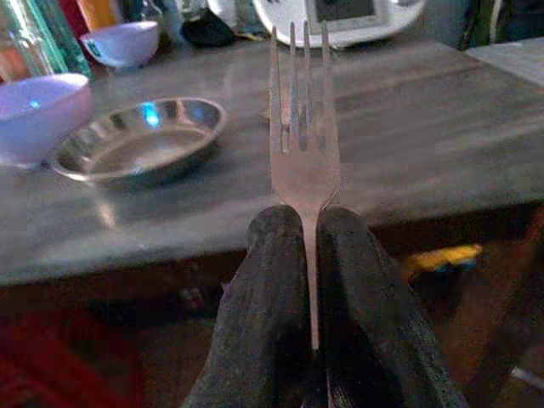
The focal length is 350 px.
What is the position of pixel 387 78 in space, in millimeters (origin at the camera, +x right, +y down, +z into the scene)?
(141, -149, 420)

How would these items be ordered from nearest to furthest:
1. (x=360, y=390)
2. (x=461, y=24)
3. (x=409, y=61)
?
(x=360, y=390) → (x=409, y=61) → (x=461, y=24)

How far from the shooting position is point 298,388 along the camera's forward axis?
0.212 feet

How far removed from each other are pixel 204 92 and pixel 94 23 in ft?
1.229

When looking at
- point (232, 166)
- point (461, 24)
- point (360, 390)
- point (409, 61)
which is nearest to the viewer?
point (360, 390)

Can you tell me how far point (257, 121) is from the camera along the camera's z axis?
362 mm

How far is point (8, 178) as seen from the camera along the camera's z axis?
1.142ft

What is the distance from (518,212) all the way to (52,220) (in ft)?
1.137

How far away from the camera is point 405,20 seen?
0.513 metres

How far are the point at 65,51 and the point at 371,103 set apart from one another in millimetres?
513

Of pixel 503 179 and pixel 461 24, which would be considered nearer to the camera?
pixel 503 179

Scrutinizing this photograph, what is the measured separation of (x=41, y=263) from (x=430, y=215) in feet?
0.882

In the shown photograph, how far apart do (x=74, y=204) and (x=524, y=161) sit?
14.00 inches

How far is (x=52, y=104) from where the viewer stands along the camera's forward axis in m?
0.312

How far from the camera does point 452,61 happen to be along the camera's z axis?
0.436 meters

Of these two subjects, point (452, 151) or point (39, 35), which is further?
point (39, 35)

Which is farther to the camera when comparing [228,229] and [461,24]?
[461,24]

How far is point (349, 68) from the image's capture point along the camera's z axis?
1.552 feet

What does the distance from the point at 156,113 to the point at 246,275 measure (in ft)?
1.066

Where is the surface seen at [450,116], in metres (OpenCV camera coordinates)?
(0.164, -0.076, 0.315)

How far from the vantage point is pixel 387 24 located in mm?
515

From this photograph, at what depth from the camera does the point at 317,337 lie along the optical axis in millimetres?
77

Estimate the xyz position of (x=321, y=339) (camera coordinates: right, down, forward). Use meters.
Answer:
(0.011, 0.030, 0.075)
